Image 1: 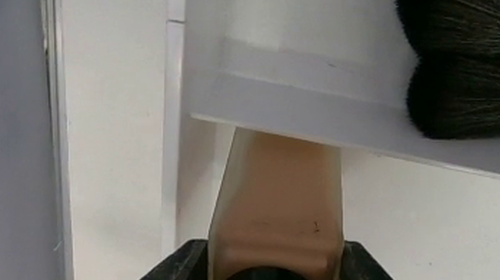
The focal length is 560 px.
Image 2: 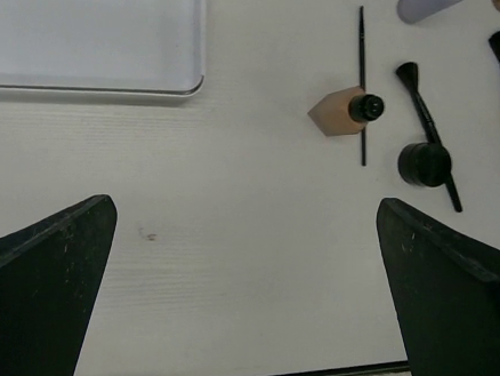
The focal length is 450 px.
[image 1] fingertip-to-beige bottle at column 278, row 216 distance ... 1.6 cm
